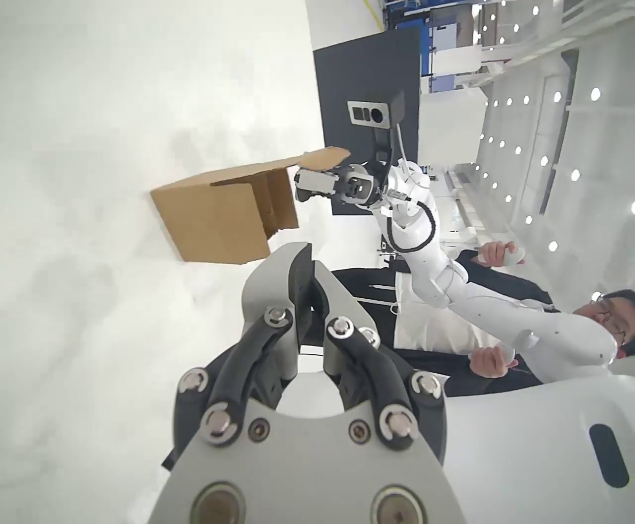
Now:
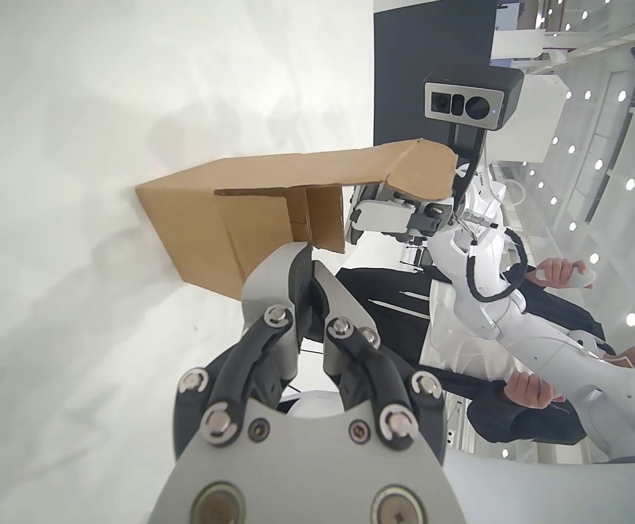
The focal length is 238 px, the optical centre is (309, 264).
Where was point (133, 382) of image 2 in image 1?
[151, 335]
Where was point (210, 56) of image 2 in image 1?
[197, 93]
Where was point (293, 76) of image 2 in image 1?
[257, 104]
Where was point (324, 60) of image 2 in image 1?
[281, 90]
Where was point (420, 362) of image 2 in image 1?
[395, 345]
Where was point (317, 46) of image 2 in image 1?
[274, 80]
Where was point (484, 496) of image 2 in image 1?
hidden
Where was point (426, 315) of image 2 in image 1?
[395, 303]
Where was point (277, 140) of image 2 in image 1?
[248, 153]
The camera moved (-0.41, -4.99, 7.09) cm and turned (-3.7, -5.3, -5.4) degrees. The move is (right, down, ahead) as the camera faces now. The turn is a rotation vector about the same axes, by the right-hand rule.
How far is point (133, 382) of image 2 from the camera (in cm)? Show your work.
In image 1: (151, 335)
Lens distortion: too large to triangulate
Depth by eye ≈ 17.4 cm
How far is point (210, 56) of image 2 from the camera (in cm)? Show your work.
In image 1: (197, 93)
Lens distortion: too large to triangulate
Depth by eye ≈ 17.7 cm
